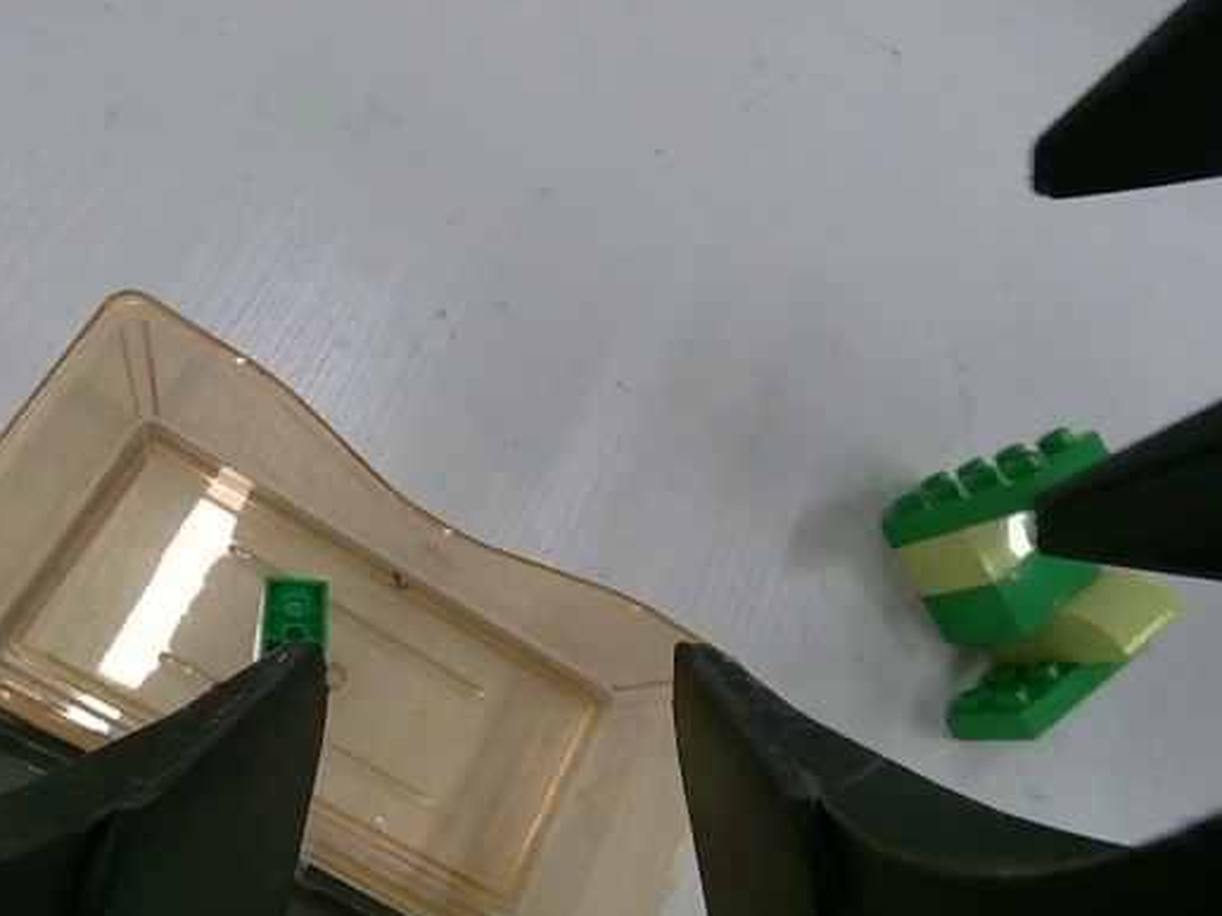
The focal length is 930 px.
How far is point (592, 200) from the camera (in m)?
0.298
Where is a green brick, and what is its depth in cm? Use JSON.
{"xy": [983, 490], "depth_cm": 27.6}
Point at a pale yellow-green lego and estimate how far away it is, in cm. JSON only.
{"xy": [1109, 620], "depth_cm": 28.2}
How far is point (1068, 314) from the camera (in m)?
0.364
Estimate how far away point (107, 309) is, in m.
0.179
